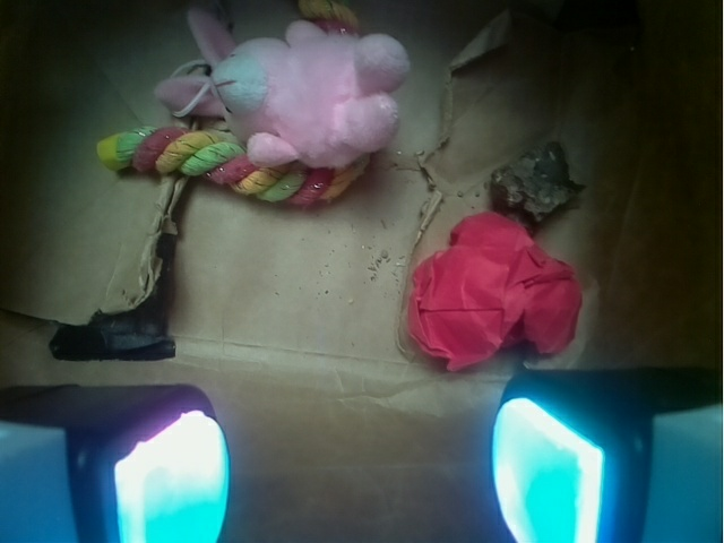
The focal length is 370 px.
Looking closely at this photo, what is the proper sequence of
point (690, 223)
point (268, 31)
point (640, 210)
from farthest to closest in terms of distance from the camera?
point (268, 31) > point (640, 210) > point (690, 223)

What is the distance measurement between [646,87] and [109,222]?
0.699 ft

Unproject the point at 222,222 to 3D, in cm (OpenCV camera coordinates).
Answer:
(-5.2, -2.3, 15.8)

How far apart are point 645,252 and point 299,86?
130mm

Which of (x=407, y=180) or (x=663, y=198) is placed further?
(x=407, y=180)

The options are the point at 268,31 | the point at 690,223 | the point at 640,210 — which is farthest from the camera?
the point at 268,31

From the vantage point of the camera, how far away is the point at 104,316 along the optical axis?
142mm

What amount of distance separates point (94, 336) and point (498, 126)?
0.186 meters

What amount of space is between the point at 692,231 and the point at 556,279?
44mm

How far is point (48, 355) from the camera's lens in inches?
5.80

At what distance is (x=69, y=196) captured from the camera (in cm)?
15.1

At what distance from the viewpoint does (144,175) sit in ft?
0.496

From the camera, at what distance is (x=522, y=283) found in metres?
0.116

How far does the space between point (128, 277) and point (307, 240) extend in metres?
0.072

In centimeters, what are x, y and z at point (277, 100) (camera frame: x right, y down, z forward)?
(-2.1, -5.6, 11.7)

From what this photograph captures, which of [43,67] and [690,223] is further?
[43,67]

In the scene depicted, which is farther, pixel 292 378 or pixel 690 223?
pixel 292 378

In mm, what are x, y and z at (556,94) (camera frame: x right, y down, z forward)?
(89, -76, 150)

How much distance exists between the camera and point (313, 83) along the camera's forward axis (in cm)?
11.3

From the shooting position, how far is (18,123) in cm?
15.1

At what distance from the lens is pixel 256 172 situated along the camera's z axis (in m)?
0.139

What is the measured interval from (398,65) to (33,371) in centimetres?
18.1

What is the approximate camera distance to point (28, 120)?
151 mm
